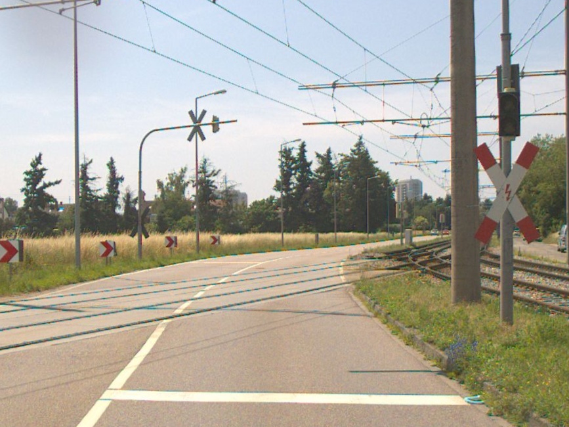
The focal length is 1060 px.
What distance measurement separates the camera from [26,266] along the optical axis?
30.2 m

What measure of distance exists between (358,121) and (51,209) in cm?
2237

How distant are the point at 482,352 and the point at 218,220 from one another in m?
52.7

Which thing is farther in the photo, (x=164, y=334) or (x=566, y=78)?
(x=566, y=78)

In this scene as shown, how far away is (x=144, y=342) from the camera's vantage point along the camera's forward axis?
43.2 feet

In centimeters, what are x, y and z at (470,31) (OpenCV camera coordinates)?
(300, -279, 1719)

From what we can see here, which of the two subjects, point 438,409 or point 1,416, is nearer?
point 1,416

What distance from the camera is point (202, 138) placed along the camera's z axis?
140ft

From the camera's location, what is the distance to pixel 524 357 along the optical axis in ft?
32.4

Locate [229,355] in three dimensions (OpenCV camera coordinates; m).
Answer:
(-0.64, 1.56, 12.21)

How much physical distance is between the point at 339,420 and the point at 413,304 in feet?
29.5

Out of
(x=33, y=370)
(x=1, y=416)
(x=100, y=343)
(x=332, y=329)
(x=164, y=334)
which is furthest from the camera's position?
(x=332, y=329)

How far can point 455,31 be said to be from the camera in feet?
56.6

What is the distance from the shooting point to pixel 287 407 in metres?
8.85

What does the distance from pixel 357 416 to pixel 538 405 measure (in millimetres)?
1396

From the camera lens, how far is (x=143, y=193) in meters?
43.6

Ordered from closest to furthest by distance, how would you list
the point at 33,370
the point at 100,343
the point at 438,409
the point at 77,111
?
1. the point at 438,409
2. the point at 33,370
3. the point at 100,343
4. the point at 77,111

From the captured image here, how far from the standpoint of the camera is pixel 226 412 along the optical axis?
853 centimetres

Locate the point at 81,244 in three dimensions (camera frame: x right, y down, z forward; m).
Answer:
(-6.33, 0.92, 32.83)

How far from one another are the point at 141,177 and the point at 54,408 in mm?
35181

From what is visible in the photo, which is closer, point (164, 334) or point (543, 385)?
point (543, 385)

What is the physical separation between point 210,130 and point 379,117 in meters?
7.51

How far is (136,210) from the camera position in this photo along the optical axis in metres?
43.5
